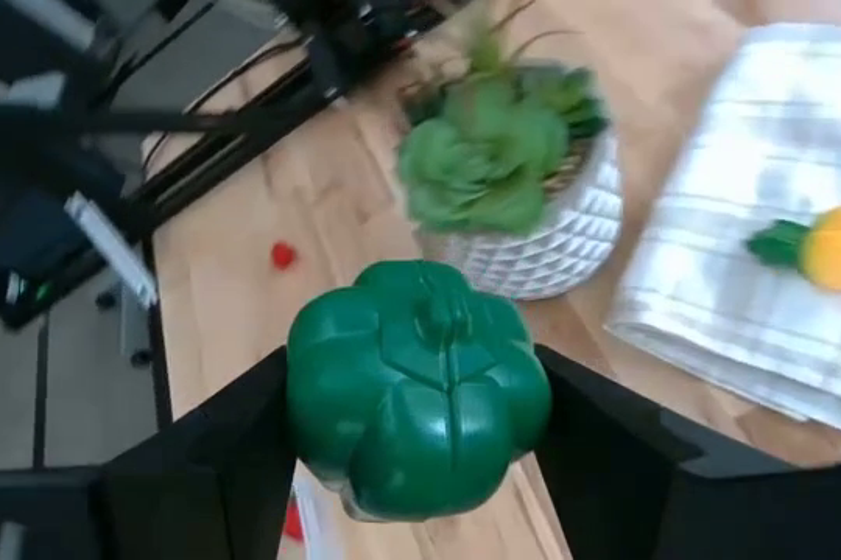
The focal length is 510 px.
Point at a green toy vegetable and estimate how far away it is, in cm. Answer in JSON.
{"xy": [421, 394], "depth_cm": 7.6}
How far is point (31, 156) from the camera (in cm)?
54.9
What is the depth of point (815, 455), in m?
0.29
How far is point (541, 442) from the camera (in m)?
0.09
